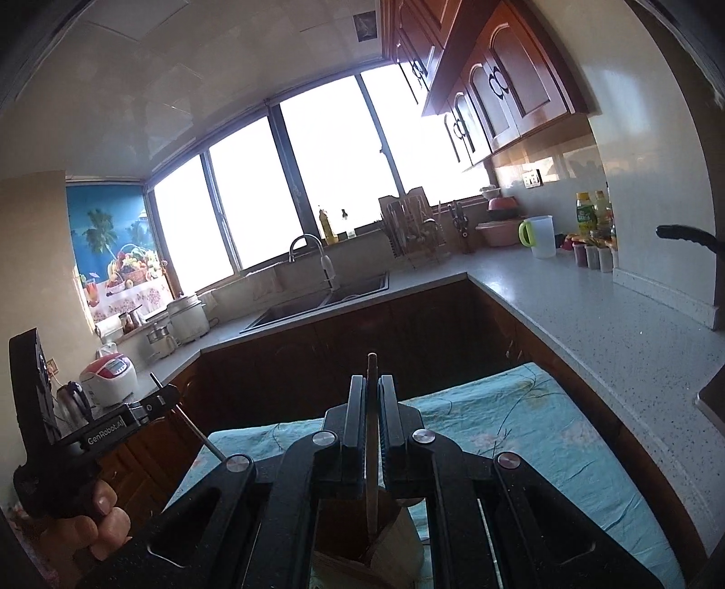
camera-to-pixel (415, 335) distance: 1.21 m
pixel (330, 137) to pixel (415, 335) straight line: 1.44 m
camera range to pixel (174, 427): 0.99 m
